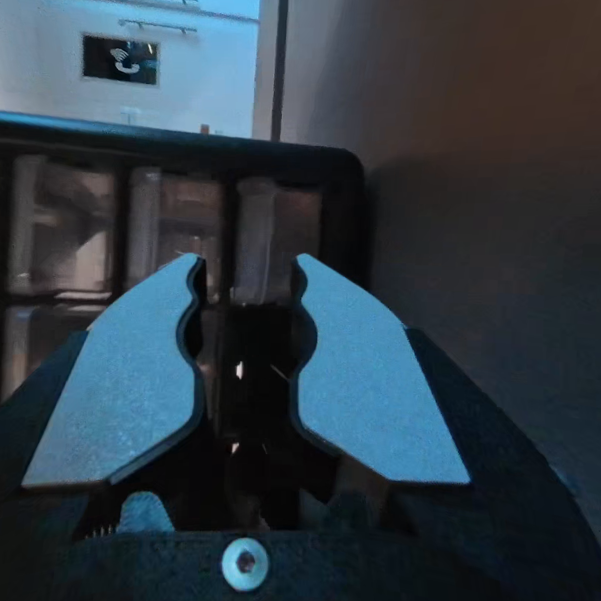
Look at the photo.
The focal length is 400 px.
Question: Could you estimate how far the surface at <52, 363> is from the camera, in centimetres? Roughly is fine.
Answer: 8 centimetres.

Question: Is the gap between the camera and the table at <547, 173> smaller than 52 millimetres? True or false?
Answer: False.

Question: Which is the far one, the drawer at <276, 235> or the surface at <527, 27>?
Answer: The drawer at <276, 235>.

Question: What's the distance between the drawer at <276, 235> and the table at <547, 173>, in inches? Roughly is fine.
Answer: 4 inches.

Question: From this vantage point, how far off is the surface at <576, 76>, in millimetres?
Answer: 95 millimetres.

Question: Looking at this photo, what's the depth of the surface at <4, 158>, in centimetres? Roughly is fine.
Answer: 14 centimetres.

